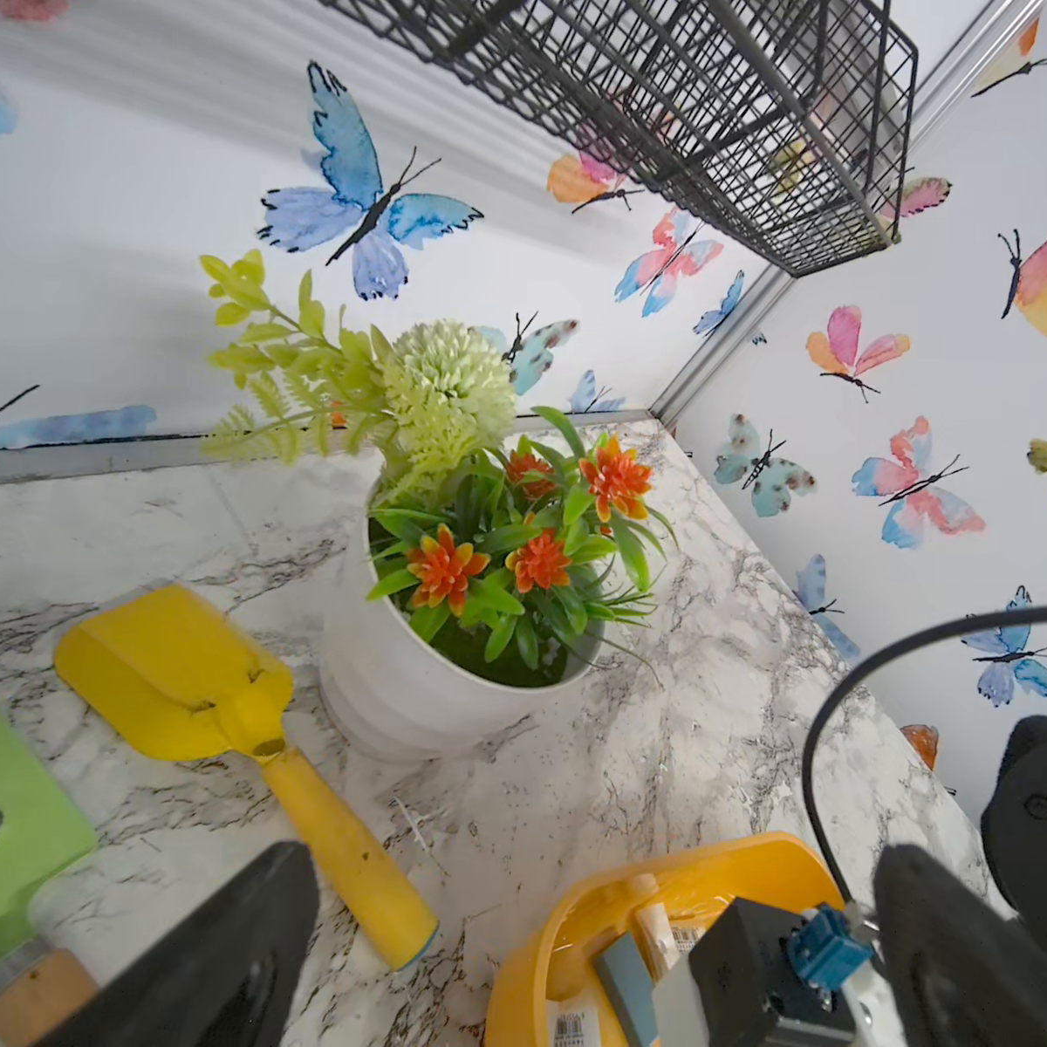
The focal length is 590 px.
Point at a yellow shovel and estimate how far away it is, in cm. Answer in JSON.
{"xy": [190, 688], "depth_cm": 25.2}
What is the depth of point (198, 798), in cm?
25.5
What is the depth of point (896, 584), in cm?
77.0
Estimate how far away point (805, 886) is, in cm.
38.0
